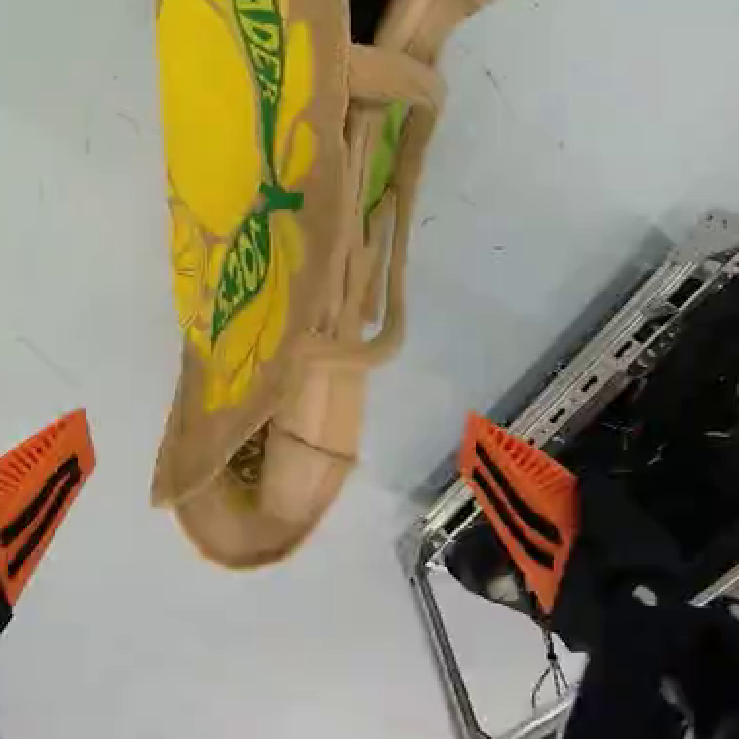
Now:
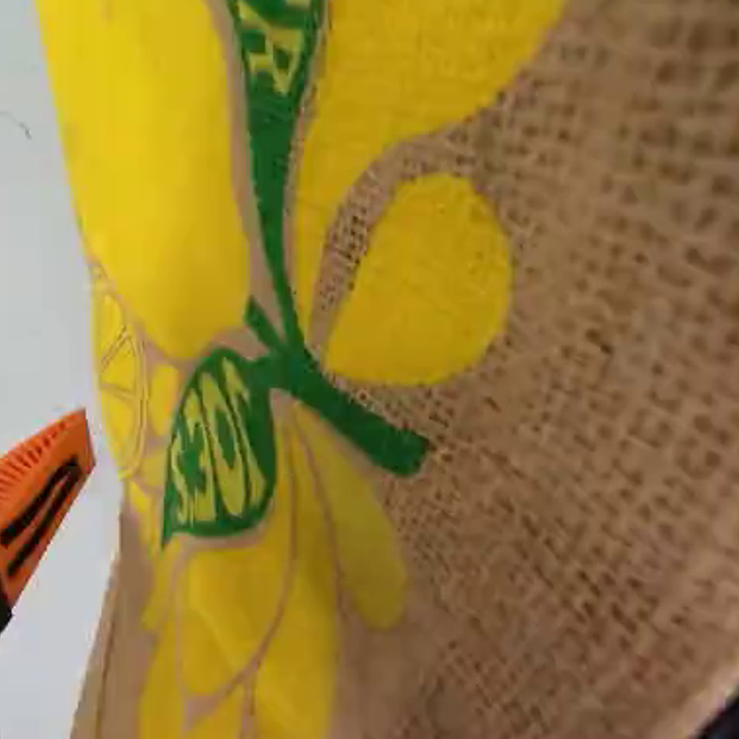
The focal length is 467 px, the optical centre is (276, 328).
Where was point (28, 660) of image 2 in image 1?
[94, 515]
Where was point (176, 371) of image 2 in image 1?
[225, 244]
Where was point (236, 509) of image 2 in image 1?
[254, 286]
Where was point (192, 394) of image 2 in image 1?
[233, 253]
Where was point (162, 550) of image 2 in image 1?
[212, 351]
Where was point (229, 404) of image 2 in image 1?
[250, 240]
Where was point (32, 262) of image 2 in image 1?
[131, 207]
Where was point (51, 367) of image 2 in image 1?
[136, 278]
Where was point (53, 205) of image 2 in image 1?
[148, 172]
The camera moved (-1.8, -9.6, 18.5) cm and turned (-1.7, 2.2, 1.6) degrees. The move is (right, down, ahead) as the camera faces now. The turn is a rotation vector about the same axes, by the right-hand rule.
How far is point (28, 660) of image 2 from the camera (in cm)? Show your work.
Same point in image 1: (94, 515)
Lens distortion: small
Corrected for the turn = (94, 515) rotated by (1.7, -2.2, -1.6) degrees = (80, 507)
Shift in y = 507 - 660 = -153 px
Pixels from centre = 507 - 328 = 179 px
Depth = (focal length * move down - pixels from centre * move ahead) / shift = (467 * (-9.6) - 179 * 18.5) / (-153) = (-4483.2 - 3311.5) / (-153) = -7794.7 / (-153) = 50.9 cm
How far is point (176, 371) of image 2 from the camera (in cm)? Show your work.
Same point in image 1: (225, 244)
Lens distortion: small
Corrected for the turn = (225, 244) rotated by (1.7, -2.2, -1.6) degrees = (204, 231)
Shift in y = 231 - 371 = -140 px
Pixels from centre = 231 - 328 = -97 px
Depth = (focal length * move down - pixels from centre * move ahead) / shift = (467 * (-9.6) - (-97) * 18.5) / (-140) = (-4483.2 - (-1794.5)) / (-140) = -2688.7 / (-140) = 19.2 cm
